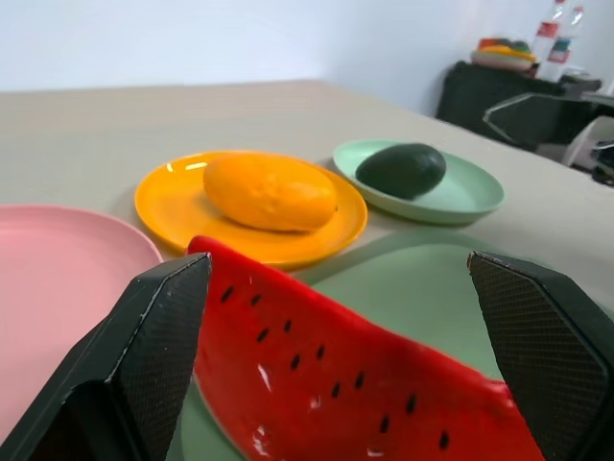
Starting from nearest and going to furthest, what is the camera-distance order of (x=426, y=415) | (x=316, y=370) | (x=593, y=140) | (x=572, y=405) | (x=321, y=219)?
(x=572, y=405), (x=426, y=415), (x=316, y=370), (x=593, y=140), (x=321, y=219)

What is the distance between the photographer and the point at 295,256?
0.277m

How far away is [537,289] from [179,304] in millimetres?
72

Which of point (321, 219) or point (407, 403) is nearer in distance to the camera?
point (407, 403)

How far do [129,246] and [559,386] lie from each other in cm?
25.0

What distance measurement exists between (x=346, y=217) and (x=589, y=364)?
27.9 cm

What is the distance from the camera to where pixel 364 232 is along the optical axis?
0.330 meters

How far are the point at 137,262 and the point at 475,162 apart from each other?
0.487 m

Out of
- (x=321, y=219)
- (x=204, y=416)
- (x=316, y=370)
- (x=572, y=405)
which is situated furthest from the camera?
(x=321, y=219)

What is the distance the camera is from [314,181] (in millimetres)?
298

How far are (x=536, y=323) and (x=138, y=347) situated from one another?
0.240 ft

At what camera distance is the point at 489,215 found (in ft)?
1.318

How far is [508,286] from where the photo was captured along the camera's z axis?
84 millimetres

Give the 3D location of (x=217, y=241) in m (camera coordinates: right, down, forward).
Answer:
(-0.037, 0.004, 0.157)

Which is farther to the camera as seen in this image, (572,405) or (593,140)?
(593,140)

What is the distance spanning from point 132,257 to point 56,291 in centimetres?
4.7

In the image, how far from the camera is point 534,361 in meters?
0.074

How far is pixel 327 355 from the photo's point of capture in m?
0.135

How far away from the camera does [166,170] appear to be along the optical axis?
0.347 meters

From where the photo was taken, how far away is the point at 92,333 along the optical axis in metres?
0.064

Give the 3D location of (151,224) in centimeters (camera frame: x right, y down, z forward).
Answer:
(-11.4, -0.6, 27.5)

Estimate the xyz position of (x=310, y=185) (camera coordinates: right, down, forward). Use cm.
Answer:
(0.2, -3.6, 29.3)

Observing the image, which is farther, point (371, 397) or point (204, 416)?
point (204, 416)
